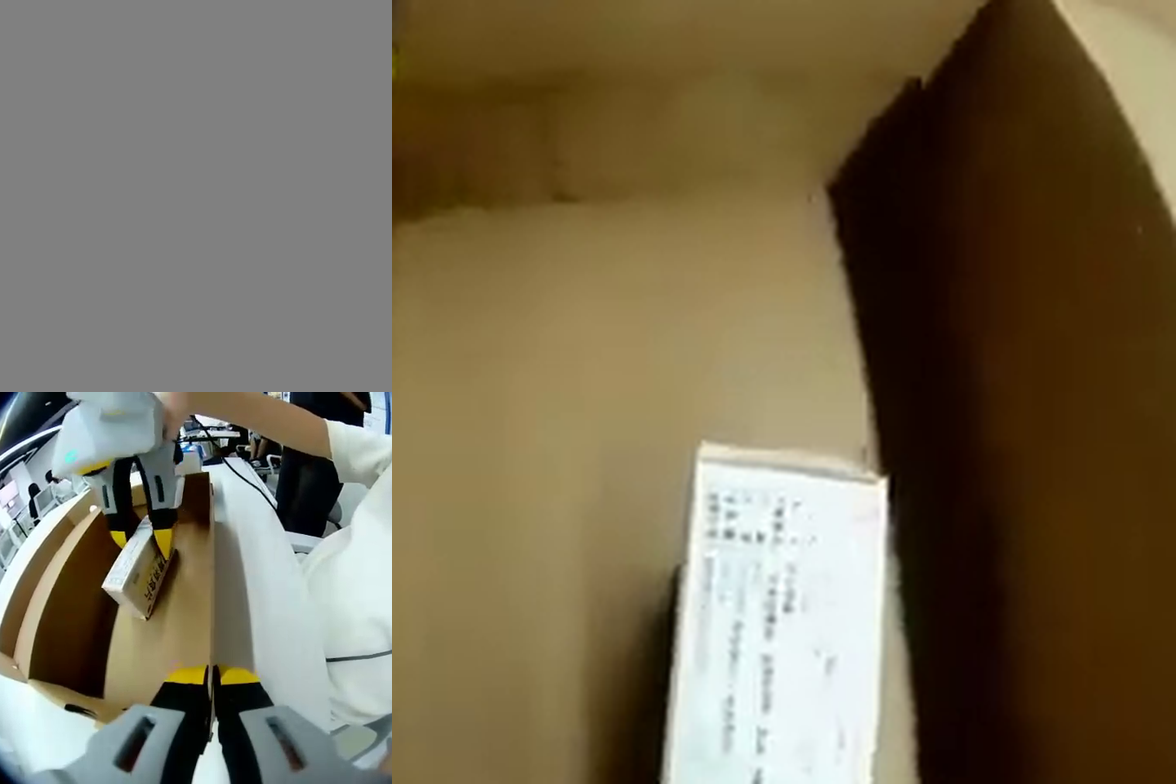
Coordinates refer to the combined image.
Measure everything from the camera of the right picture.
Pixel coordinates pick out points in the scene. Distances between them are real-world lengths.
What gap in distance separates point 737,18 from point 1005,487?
0.12m

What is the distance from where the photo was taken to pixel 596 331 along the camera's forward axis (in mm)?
178

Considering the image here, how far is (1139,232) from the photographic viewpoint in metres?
0.11

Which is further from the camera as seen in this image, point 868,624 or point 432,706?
point 432,706

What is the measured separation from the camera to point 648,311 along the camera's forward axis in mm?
183

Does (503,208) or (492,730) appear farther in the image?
(503,208)

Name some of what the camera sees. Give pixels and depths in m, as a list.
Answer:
- carton (769,727): 0.086 m
- shoe box (1129,421): 0.112 m

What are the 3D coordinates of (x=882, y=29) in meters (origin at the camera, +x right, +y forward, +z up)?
(0.024, 0.152, 0.085)

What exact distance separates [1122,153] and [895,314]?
90 millimetres

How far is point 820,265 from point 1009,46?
0.08 meters

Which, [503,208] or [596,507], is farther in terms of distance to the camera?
[503,208]

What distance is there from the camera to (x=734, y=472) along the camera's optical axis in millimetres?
98

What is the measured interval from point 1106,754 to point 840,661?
2.31 inches

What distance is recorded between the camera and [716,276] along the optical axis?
191mm

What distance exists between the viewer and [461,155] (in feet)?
0.56

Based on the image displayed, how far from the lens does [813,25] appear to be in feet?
0.49

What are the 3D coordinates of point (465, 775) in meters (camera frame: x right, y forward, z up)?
(-0.068, 0.128, -0.079)

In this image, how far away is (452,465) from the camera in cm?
15.8
